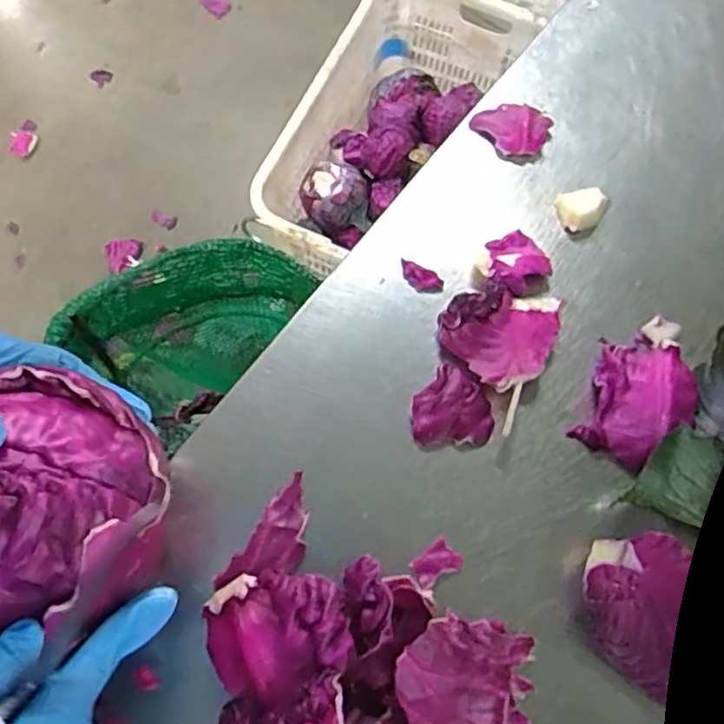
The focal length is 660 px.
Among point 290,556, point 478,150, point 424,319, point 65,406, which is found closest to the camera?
point 65,406

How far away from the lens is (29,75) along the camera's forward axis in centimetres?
152.1

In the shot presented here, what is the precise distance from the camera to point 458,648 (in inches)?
13.83

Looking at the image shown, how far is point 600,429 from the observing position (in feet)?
1.358

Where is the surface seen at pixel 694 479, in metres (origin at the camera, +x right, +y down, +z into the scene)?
(0.200, 0.071, 0.396)

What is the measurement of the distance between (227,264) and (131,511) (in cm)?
33.9

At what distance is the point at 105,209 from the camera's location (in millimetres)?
1370

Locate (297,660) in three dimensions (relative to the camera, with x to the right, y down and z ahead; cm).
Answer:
(-3.4, 15.8, 34.9)

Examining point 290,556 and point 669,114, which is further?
point 669,114

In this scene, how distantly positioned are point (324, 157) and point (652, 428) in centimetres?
100.4

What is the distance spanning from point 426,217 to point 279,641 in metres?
0.291

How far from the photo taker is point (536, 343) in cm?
42.4

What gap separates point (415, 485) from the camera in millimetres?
409

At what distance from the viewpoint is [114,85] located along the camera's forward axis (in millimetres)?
1513

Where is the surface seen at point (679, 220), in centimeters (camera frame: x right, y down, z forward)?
(23.3, -10.4, 48.4)

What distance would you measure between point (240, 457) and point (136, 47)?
1.489 meters

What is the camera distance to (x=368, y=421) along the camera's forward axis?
424 mm

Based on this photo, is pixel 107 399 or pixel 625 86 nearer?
pixel 107 399

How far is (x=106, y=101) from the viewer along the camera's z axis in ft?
4.930

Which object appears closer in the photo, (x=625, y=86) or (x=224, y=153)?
(x=625, y=86)

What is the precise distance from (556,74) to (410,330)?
0.255 m

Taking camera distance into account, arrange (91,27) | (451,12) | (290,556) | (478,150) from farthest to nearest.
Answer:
(91,27) > (451,12) > (478,150) > (290,556)

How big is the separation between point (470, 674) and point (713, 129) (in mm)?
439
